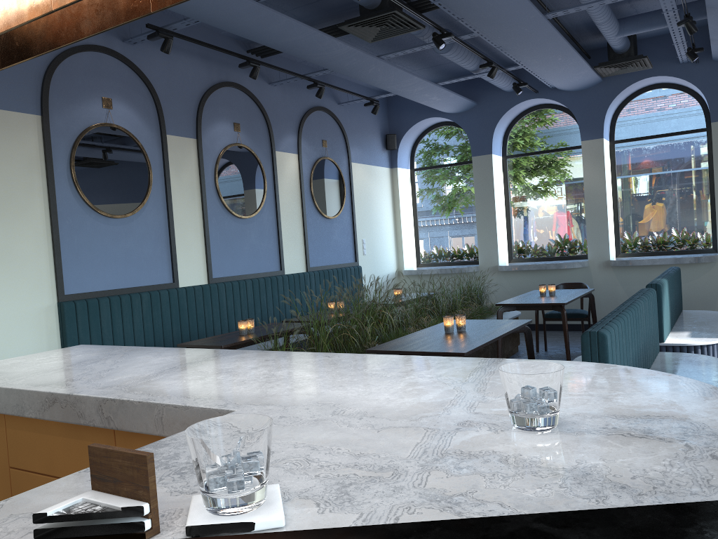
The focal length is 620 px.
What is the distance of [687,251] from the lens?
856cm

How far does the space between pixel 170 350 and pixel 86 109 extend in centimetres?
396

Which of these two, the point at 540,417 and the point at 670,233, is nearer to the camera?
the point at 540,417

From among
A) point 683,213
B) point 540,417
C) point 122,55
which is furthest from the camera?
point 683,213

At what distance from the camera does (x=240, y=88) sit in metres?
7.14

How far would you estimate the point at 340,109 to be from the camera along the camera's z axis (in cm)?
900

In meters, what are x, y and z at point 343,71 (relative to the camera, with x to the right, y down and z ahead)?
(-0.17, -2.20, 6.91)

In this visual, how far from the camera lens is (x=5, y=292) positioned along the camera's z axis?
4770 millimetres

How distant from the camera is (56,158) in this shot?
517cm

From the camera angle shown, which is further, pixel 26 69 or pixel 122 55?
pixel 122 55

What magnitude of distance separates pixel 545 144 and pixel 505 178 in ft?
2.58

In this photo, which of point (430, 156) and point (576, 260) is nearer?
point (576, 260)

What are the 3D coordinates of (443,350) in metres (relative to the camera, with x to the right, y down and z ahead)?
(0.52, 0.50, 3.84)

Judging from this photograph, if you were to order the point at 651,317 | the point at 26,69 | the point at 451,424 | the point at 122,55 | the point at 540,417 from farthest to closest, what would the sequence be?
the point at 122,55
the point at 26,69
the point at 651,317
the point at 451,424
the point at 540,417

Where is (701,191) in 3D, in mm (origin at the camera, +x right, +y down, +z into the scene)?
(4650, -1061, 8441)

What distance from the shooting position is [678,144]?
8.55 m

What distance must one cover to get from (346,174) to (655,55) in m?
4.41

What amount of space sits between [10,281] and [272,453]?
4561 millimetres

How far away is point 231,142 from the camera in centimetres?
700

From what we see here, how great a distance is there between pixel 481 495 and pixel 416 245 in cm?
993

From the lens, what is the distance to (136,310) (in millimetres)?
5704

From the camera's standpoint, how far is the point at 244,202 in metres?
7.13

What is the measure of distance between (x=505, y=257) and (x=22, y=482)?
858cm
